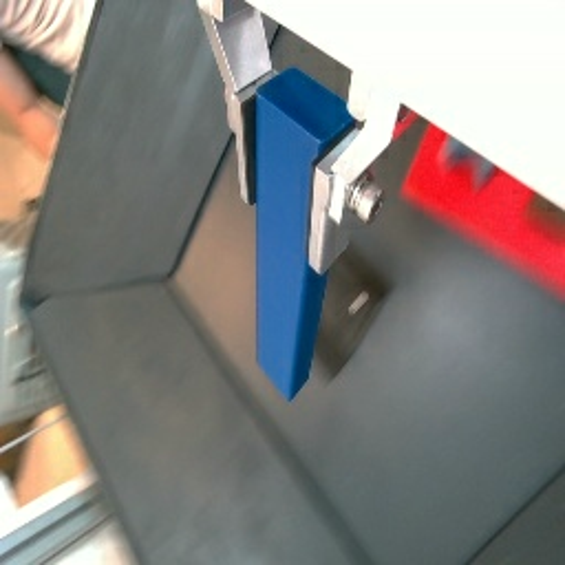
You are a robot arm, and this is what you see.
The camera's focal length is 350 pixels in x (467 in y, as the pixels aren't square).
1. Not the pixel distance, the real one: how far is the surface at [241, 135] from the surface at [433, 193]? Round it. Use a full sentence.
The actual distance between the surface at [241, 135] and the surface at [433, 193] is close to 26 cm.
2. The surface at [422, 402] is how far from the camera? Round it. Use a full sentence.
From where the picture was taken, the surface at [422, 402] is about 40 cm away.
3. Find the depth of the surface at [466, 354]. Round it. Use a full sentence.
From the viewpoint of this photo, the surface at [466, 354] is 37 cm away.
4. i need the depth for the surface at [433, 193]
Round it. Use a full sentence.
The surface at [433, 193] sits 34 cm from the camera.
